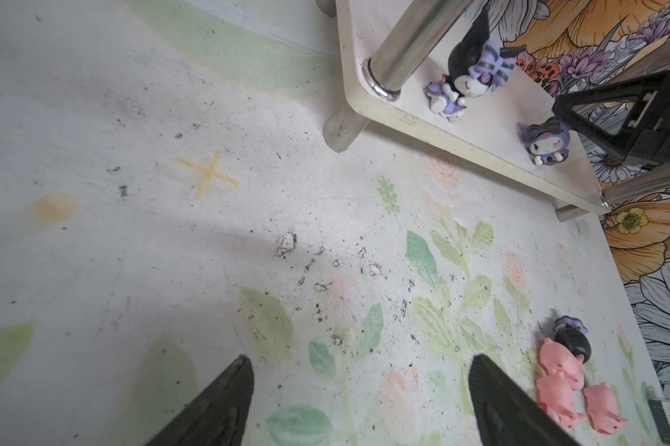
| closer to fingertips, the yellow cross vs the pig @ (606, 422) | yellow cross |
